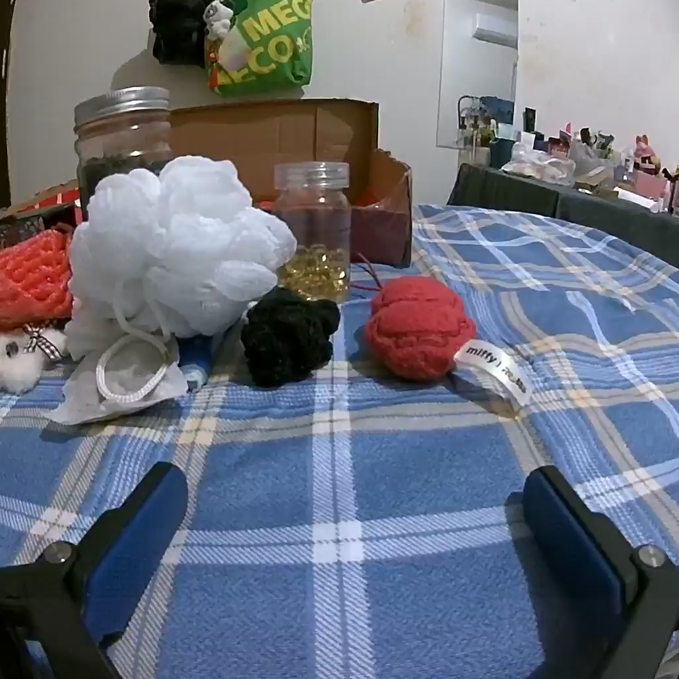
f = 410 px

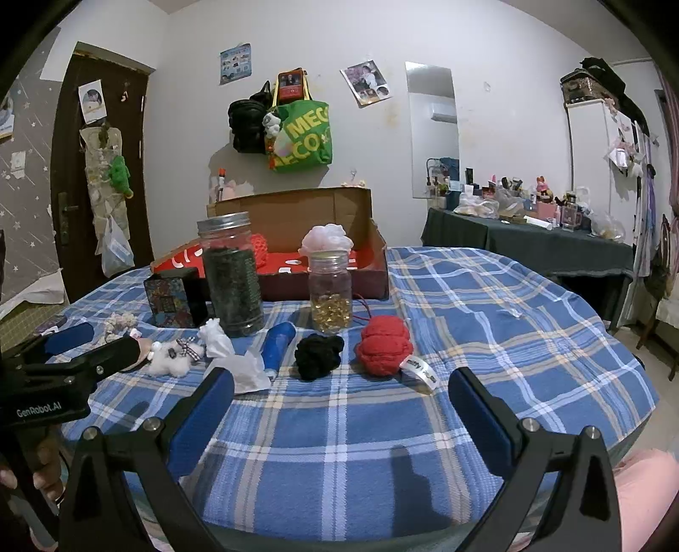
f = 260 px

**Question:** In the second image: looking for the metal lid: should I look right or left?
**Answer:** left

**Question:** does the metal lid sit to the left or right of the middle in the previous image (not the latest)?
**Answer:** left

